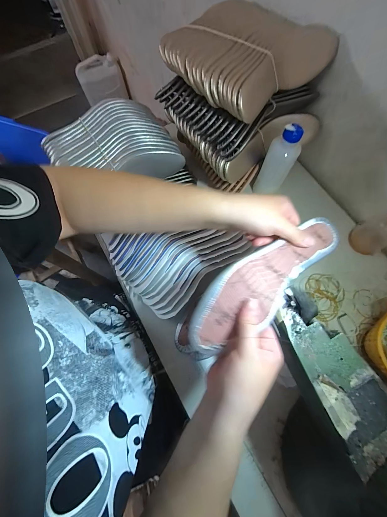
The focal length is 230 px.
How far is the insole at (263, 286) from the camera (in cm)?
28.3
